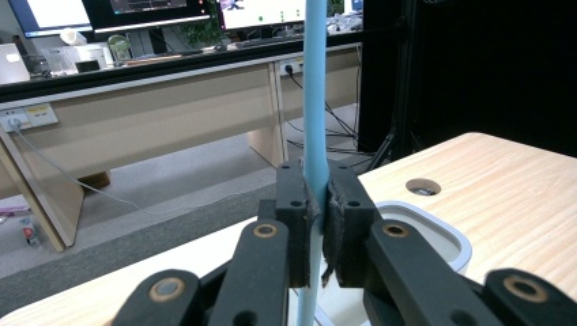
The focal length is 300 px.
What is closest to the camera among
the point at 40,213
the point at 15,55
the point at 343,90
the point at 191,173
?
the point at 15,55

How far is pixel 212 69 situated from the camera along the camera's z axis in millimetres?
1359

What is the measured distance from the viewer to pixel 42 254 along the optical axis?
1.319 meters

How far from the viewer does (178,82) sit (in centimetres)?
130.5

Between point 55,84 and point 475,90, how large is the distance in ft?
4.489

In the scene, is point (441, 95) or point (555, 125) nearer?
point (555, 125)

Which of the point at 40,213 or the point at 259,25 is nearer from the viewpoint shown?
the point at 40,213

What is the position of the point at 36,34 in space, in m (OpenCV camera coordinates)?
(-2.426, -1.237, 2.818)

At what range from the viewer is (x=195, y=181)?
181.1 centimetres

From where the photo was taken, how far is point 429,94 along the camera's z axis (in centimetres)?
130.9

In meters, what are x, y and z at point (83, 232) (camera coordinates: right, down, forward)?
(-1.004, 0.343, 1.435)

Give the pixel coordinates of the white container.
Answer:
(436, 241)

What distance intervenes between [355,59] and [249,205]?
41.10 inches

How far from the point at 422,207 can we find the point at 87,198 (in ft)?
6.283

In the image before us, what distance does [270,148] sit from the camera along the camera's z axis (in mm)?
1834

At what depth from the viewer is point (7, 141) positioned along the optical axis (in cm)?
104.5

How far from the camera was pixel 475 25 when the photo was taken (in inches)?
40.79

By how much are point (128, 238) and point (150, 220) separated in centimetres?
14.0
